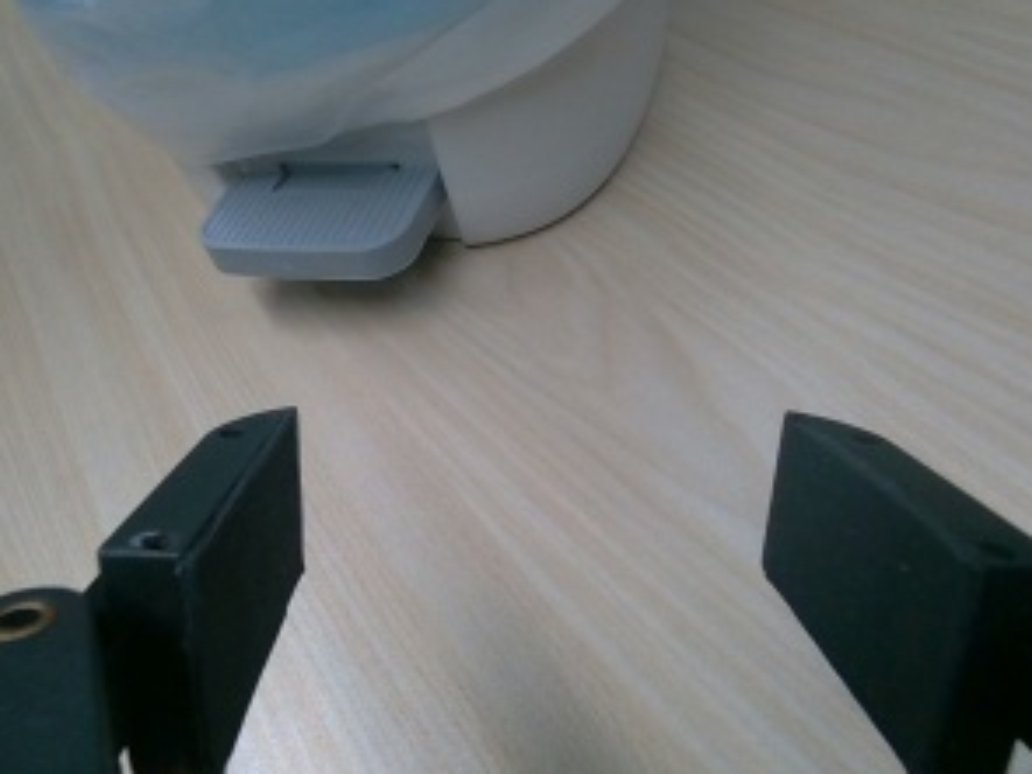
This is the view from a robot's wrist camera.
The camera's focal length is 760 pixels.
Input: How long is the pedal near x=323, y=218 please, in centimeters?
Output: Probably 6.9 cm.
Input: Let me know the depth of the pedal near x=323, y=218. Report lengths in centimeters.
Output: Around 21.1 cm.
